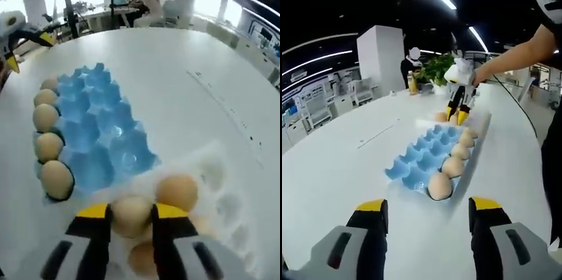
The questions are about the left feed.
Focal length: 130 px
Subtracting the depth of point (x=211, y=201) from that of point (x=221, y=158) gives 0.028 m.
Subtracting the depth of the white tray located at (x=225, y=196) from that of point (x=225, y=109) gives 0.106 m.
Subtracting the depth of point (x=186, y=218) from that of point (x=173, y=164) gives 0.061 m.
Subtracting the depth of point (x=141, y=135) from that of point (x=111, y=81) gives 0.053 m.
The image puts the blue egg tray located at (x=98, y=137) at a depth of 0.149 m.
The direct distance between the blue egg tray located at (x=98, y=137) and the white tray located at (x=225, y=196) works out to 0.169 m.
